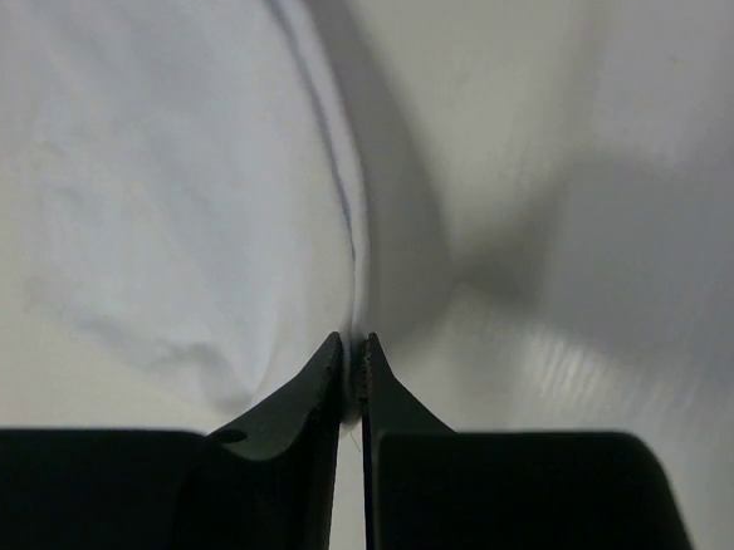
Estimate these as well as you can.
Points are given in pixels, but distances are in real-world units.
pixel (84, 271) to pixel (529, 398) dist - 275 mm
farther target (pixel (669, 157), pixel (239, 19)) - pixel (239, 19)
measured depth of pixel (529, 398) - 164 mm
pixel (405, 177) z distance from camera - 168 mm
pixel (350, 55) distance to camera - 166 mm
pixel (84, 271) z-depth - 308 mm
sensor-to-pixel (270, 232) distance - 205 mm
